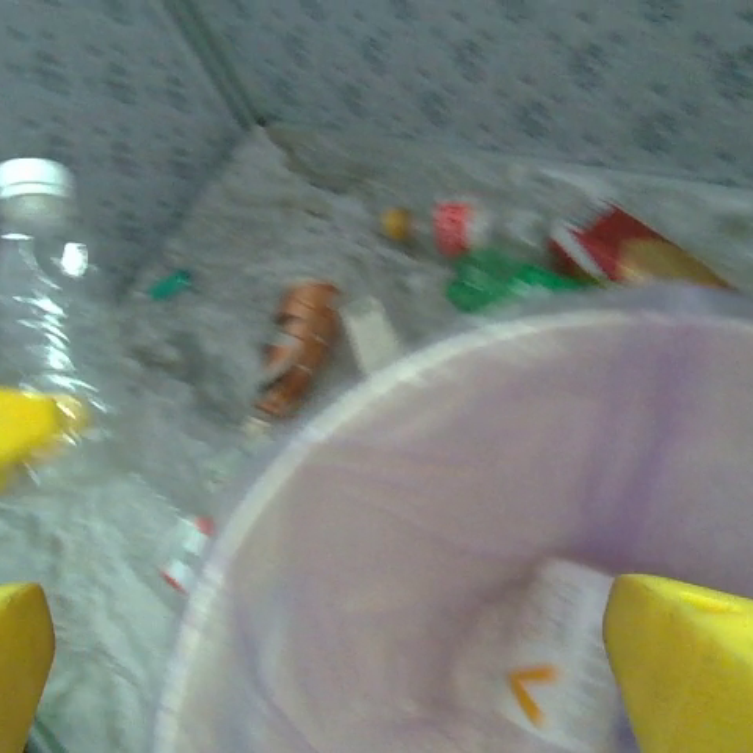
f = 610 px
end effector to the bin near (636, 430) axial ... 136 millimetres.
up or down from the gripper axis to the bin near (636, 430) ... Down.
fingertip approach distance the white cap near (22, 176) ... 231 millimetres.
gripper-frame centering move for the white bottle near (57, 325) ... Left 119 millimetres and down 24 millimetres.
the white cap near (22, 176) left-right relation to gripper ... Left.
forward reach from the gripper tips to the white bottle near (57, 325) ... 189 millimetres.
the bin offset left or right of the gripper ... Right 122 millimetres.
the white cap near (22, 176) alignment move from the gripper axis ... Left 141 millimetres and up 35 millimetres.
